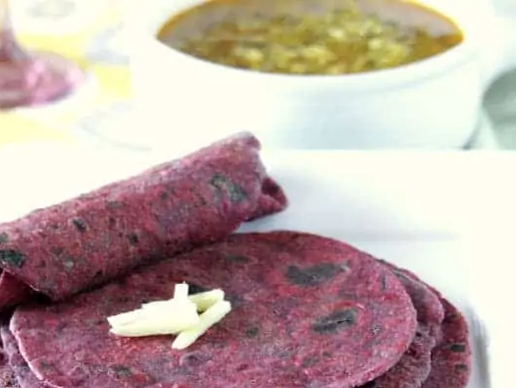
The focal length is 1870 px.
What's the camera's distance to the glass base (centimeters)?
93 centimeters
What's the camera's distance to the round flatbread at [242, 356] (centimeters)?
66 centimeters
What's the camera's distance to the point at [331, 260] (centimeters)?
72 centimeters
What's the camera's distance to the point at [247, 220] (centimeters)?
76 centimeters
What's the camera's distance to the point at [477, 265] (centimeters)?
73 centimeters
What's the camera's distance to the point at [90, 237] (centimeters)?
70 centimeters
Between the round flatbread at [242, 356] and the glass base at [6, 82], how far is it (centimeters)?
31 centimeters
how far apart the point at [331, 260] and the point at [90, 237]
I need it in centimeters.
9 centimeters
